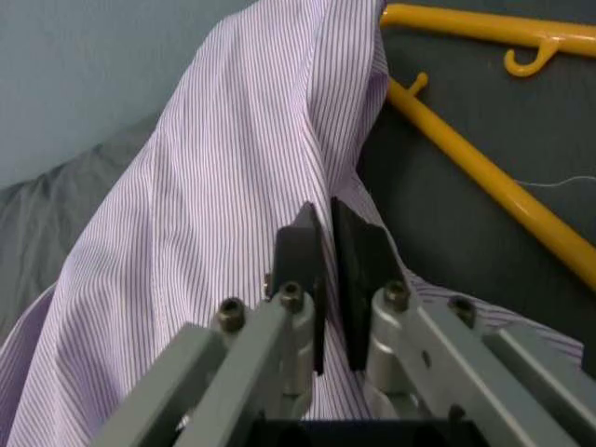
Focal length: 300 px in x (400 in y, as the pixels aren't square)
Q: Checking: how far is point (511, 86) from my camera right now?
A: 18 cm
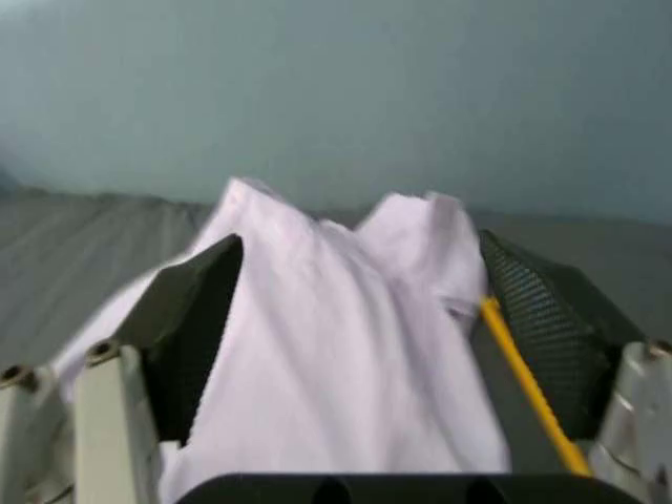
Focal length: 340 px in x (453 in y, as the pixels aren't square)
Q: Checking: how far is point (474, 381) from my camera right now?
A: 31 cm
